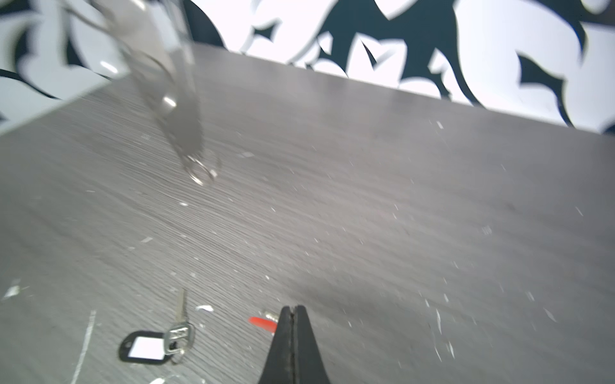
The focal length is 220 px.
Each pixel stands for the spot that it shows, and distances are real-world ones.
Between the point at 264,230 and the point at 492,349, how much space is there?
24.2cm

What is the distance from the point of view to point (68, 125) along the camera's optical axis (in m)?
0.42

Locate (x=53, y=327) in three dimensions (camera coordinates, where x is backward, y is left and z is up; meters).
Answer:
(-0.205, 0.233, -0.120)

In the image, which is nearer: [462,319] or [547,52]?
[462,319]

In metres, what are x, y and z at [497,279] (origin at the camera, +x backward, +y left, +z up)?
(-0.226, -0.212, -0.084)

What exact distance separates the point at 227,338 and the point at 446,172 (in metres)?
0.35

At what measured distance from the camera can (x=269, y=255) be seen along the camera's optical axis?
24.5cm

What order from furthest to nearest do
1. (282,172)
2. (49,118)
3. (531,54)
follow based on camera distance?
1. (49,118)
2. (531,54)
3. (282,172)

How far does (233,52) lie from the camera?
24.76 inches

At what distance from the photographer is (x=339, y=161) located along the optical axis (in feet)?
1.12

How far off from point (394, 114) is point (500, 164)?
0.607ft

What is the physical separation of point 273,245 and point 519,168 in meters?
0.39

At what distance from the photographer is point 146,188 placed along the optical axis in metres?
0.31

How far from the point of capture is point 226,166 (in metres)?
0.34

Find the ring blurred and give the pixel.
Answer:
(172,110)

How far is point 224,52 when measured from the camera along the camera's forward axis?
2.075 feet

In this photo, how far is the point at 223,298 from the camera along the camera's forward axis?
219 millimetres

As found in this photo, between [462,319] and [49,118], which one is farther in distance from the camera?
[49,118]

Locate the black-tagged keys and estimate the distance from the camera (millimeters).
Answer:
(146,347), 195 millimeters
